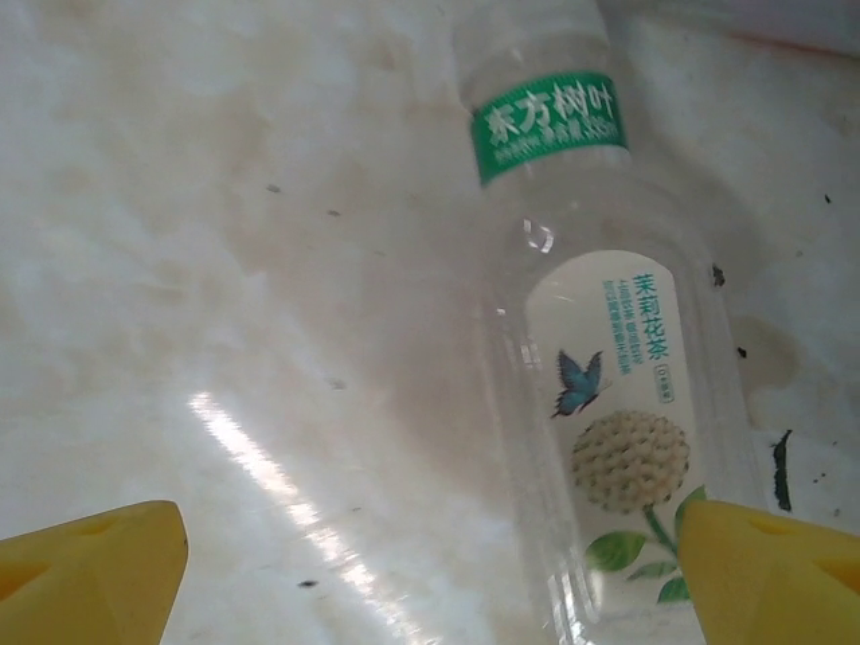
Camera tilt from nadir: 6 degrees
